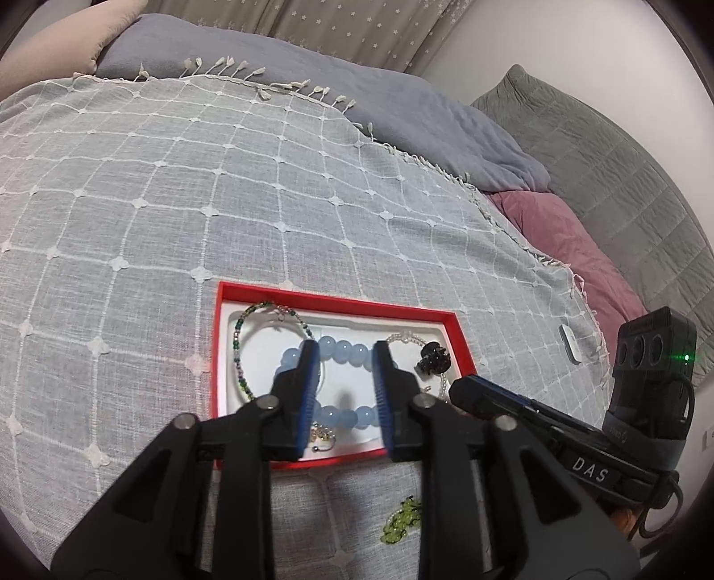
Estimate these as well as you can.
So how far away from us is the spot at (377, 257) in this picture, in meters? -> 0.296 meters
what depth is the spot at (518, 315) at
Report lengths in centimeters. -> 38.9 centimeters
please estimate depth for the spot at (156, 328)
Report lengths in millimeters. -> 149 millimeters
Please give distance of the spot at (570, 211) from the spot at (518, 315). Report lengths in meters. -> 0.692 meters
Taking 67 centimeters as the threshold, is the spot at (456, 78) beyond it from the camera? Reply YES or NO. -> YES
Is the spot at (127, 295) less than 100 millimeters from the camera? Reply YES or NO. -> NO
